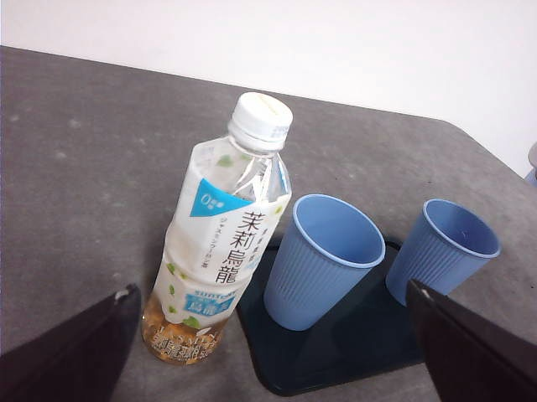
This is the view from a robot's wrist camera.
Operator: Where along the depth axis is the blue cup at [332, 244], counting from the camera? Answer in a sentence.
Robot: The blue cup at [332, 244] has a depth from the camera of 0.363 meters.
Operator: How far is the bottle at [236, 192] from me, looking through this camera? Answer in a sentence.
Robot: Along the camera's viewing axis, the bottle at [236, 192] is 0.200 meters out.
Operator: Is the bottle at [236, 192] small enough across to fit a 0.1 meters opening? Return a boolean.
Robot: True
